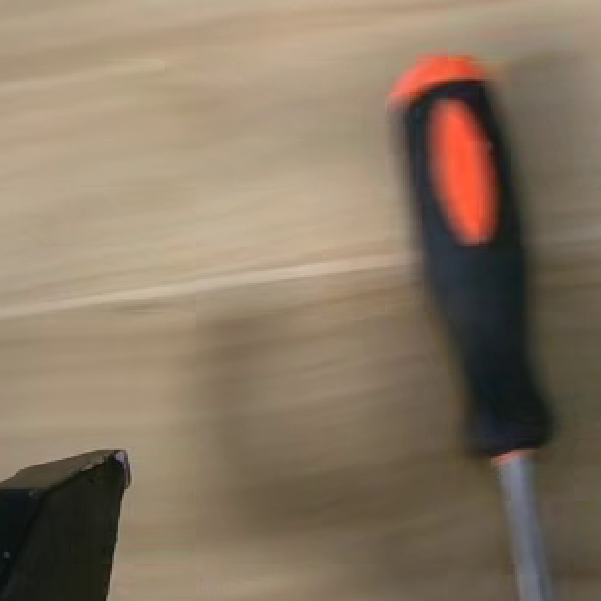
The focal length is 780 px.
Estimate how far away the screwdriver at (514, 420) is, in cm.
15.1
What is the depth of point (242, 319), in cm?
17.8
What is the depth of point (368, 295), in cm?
17.5
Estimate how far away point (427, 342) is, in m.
0.170
